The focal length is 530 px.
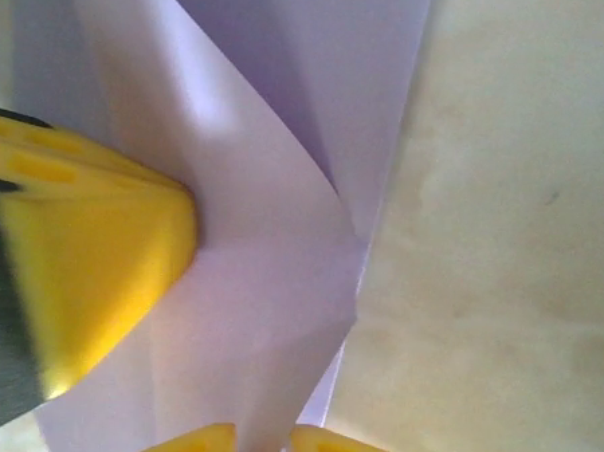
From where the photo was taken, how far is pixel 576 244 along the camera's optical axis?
0.074 meters

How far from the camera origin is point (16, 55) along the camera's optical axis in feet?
0.395

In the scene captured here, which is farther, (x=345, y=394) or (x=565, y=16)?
(x=345, y=394)

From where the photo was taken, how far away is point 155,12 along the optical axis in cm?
9.9

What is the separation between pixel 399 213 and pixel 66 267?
52mm

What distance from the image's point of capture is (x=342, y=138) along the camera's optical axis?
8.7 cm

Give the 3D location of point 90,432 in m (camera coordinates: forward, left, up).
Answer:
(0.144, 0.061, -0.059)

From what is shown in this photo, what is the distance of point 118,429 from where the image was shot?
0.448 ft

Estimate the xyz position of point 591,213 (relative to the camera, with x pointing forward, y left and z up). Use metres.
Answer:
(0.072, -0.038, 0.002)

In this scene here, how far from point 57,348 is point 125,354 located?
0.168 ft

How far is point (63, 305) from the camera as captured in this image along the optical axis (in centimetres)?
7.7

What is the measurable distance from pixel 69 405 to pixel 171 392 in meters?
0.046

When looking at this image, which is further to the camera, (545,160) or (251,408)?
(251,408)

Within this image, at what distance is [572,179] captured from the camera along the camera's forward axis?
0.073 metres

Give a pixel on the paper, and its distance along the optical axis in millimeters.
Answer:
[259, 272], 101 millimeters

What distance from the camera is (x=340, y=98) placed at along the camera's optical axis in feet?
0.280

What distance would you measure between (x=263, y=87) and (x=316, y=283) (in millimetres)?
35

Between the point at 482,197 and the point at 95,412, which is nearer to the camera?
the point at 482,197
